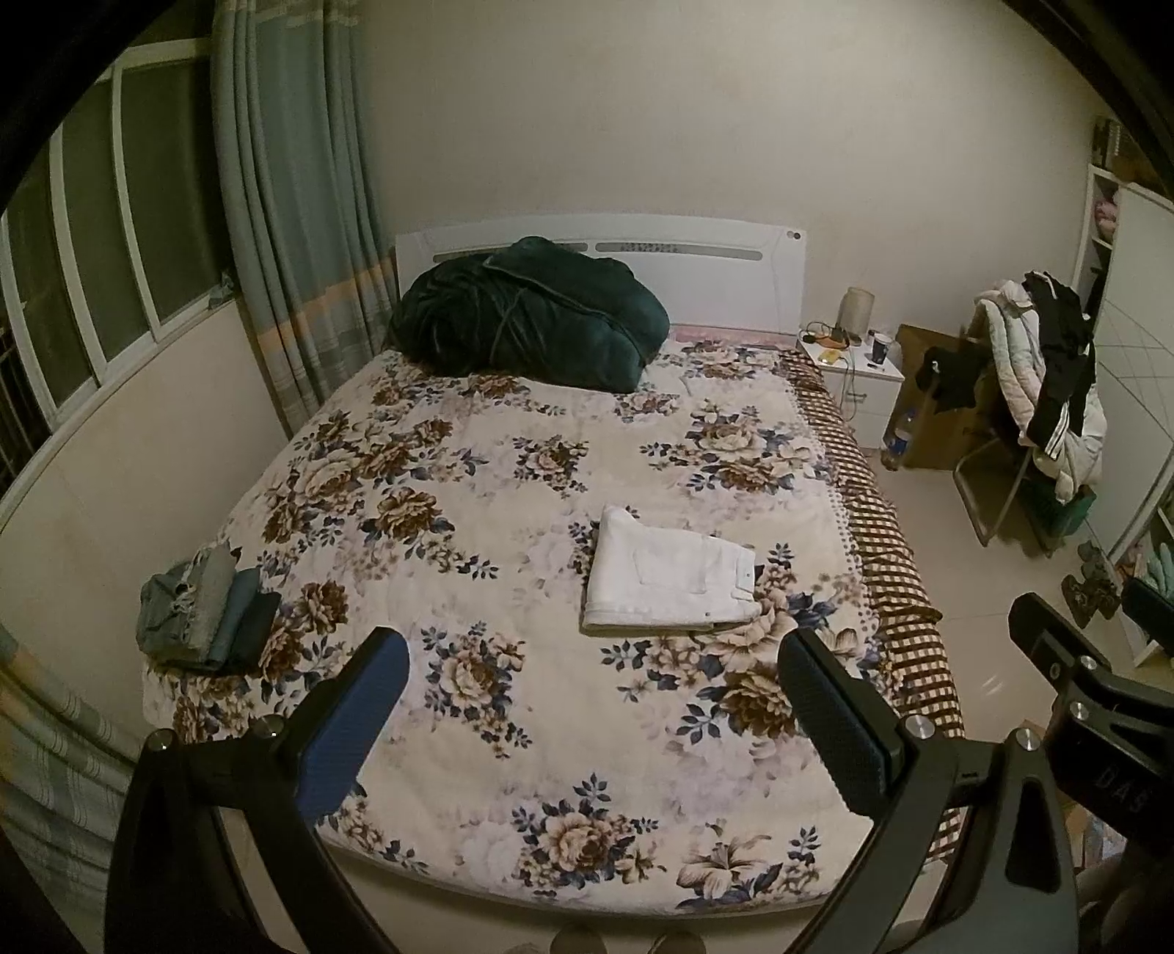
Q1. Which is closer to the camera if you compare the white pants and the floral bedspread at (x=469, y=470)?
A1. the white pants

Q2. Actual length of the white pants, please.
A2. 29.0cm

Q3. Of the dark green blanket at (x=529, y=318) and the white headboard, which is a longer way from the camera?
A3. the white headboard

